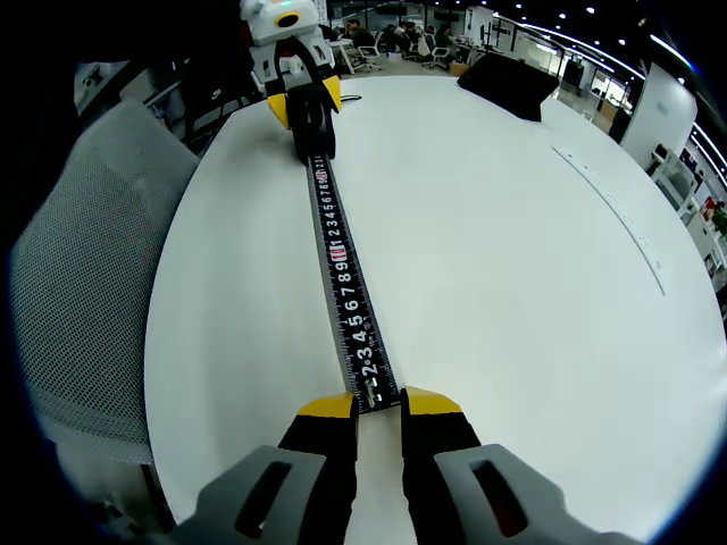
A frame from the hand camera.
The blade located at (339, 262) has a depth from the camera of 6.5 inches.
Looking at pixel (481, 273) and the case located at (310, 114), the camera sits closer to pixel (481, 273).
Pixel (317, 328) sits 5.9 inches from the camera.
